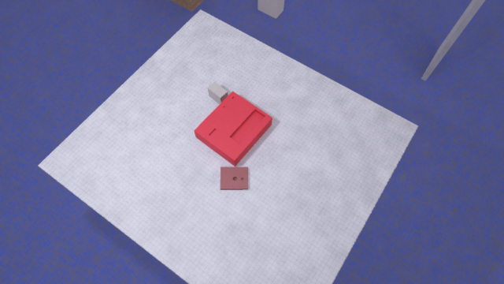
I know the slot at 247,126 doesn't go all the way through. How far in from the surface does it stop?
Approximately 0.014 m.
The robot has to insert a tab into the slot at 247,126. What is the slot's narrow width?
Approximately 0.043 m.
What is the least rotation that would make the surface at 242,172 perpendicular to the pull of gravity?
Approximately 0°.
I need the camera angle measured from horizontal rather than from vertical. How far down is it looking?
Approximately 63°.
